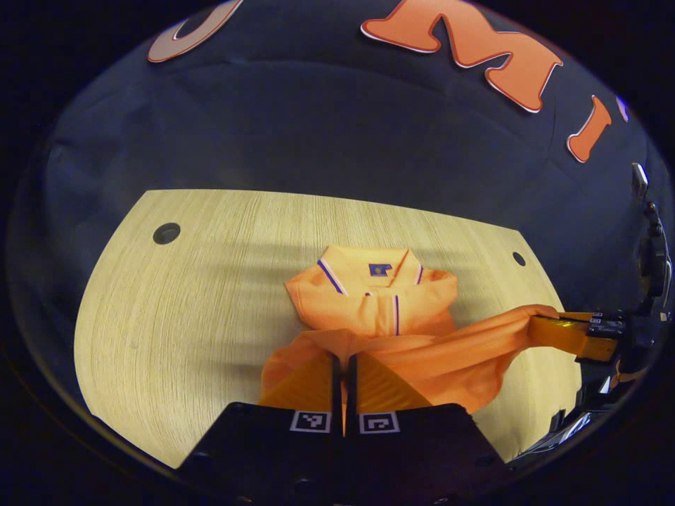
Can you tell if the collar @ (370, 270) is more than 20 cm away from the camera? Yes
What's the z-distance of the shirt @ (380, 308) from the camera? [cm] Roughly 31 cm
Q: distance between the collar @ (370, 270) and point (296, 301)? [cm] Roughly 14 cm
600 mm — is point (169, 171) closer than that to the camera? Yes
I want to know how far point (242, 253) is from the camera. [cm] Roughly 36 cm
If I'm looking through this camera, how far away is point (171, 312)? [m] Roughly 0.25 m
